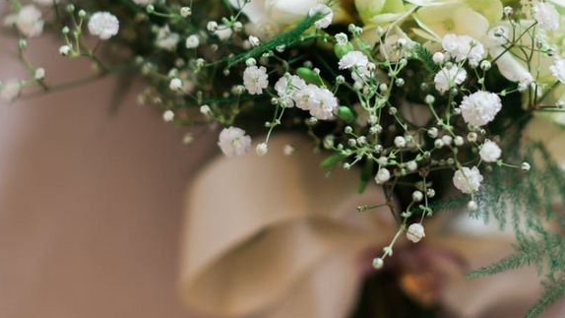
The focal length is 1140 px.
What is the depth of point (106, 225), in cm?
55.4
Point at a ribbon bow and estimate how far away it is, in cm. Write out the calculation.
Location: (314, 251)
Endpoints: (184, 236), (530, 275)
Apparent size = √((530 - 184)² + (275 - 236)²) = 348 px
True size ≈ 15.8 cm
Distance from the camera = focal length · true size / apparent size = 1140 · 15.8 / 348 = 51.8 cm
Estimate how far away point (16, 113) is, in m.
0.57
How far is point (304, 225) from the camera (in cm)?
51.3
